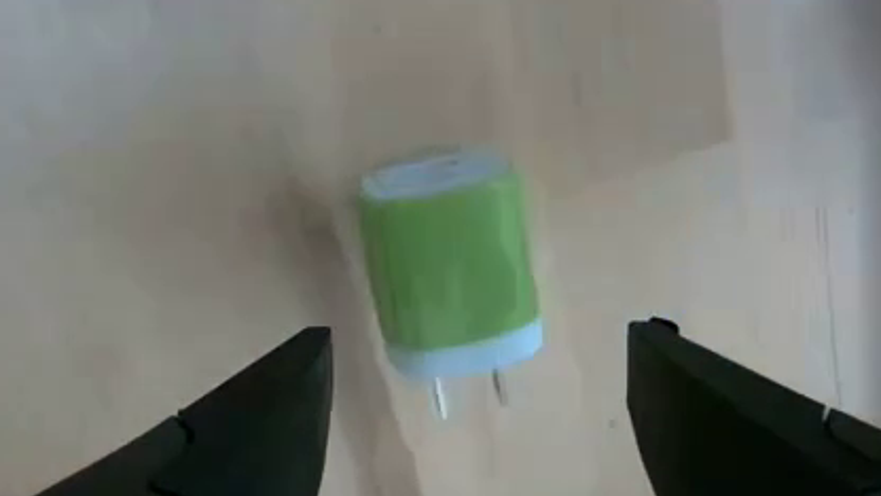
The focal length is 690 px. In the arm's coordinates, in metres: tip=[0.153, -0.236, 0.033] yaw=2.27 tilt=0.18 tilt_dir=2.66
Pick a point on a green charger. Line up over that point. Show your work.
Green charger: pixel (450, 266)
Spot straight below the gripper: (463, 311)
Offset right in the image: about -0.002 m
Offset up in the image: about 0.010 m
Image right, in the arm's axes = (cos(yaw), sin(yaw)) = (cos(2.27), sin(2.27)) = (-0.644, 0.765)
Image up, in the arm's axes = (-sin(yaw), cos(yaw)) = (-0.765, -0.644)
Move = offset right * image right + offset up * image up = -0.002 * (-0.644, 0.765) + 0.010 * (-0.765, -0.644) = (-0.006, -0.008) m
Goal = tip + move = (0.153, -0.236) + (-0.006, -0.008) = (0.147, -0.244) m
Distance to move = sqrt((-0.006)^2 + (-0.008)^2) = 0.010 m
Lined up before the move (within 0.02 m)? 0.010 < 0.02, so yes
